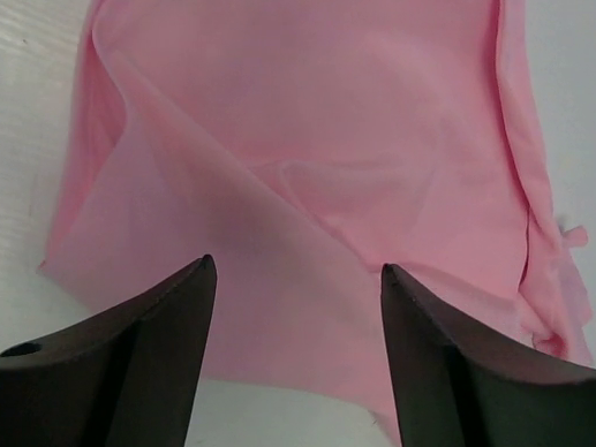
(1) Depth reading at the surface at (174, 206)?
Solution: around 10.2 inches
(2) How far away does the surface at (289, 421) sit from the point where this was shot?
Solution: around 12.9 inches
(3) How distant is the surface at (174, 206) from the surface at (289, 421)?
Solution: around 7.1 inches
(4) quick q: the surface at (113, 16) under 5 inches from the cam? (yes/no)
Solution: no
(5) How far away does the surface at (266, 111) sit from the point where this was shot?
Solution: around 10.6 inches
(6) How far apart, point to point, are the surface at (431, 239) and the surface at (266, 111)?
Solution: around 6.5 inches
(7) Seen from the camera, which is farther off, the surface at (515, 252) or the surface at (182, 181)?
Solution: the surface at (515, 252)
